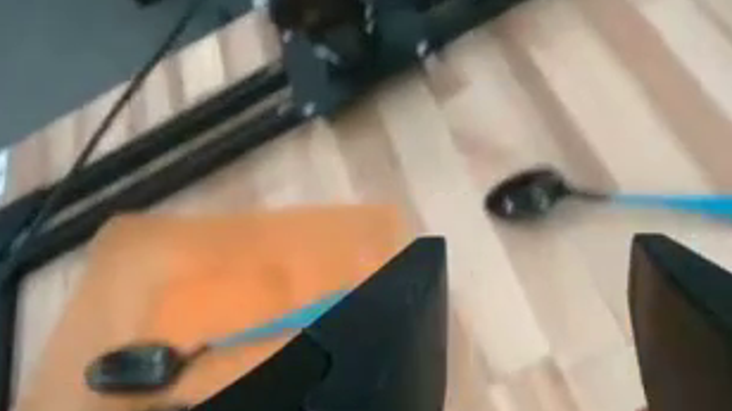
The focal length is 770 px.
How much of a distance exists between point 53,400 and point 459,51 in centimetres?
40.7

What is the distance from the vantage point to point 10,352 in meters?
0.660

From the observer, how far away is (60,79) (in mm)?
2454

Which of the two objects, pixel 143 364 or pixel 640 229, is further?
pixel 143 364

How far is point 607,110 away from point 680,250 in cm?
47.0

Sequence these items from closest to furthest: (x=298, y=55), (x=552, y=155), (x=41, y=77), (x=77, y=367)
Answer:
(x=552, y=155), (x=77, y=367), (x=298, y=55), (x=41, y=77)

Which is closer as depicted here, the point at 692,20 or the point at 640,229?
the point at 640,229

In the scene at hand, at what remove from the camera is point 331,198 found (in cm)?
61.8

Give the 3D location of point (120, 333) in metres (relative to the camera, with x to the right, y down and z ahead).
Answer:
(-0.182, 0.095, 0.623)

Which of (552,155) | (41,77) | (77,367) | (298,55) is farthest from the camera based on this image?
(41,77)

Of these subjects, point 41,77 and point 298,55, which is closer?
point 298,55

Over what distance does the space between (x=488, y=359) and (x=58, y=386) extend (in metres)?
0.324

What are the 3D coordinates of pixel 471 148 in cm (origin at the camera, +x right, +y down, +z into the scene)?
(8.2, -4.4, 58.1)

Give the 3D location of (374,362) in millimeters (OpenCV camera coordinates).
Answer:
(1, 14, 70)

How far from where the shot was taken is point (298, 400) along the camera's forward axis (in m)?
0.064

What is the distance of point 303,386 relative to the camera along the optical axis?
2.62 inches

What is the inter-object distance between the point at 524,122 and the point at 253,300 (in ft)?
0.779

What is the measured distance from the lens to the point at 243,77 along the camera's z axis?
2.419ft

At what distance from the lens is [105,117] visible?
2.606ft

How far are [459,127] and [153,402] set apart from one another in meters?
0.295

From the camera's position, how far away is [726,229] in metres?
0.452

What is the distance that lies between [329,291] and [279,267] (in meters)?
0.045

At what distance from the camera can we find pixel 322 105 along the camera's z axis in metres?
0.653
